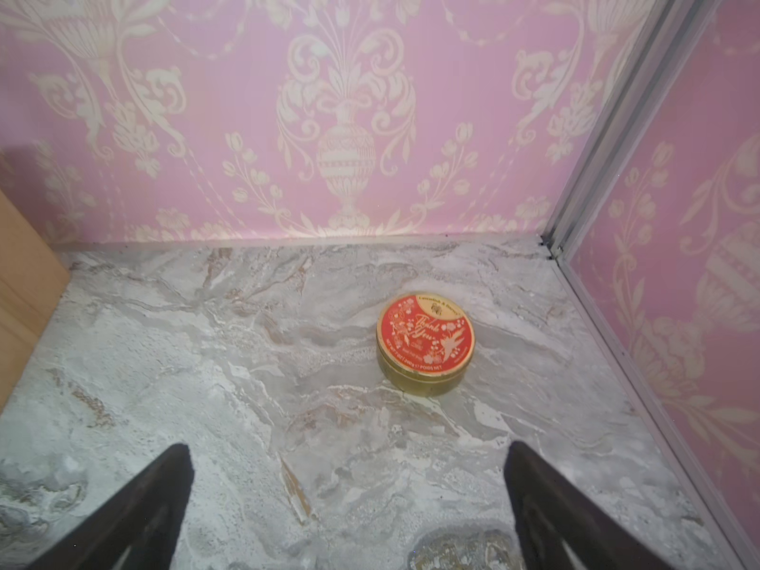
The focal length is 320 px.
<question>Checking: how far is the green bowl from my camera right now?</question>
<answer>no green bowl in view</answer>
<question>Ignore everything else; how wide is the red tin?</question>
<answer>about 96 millimetres</answer>
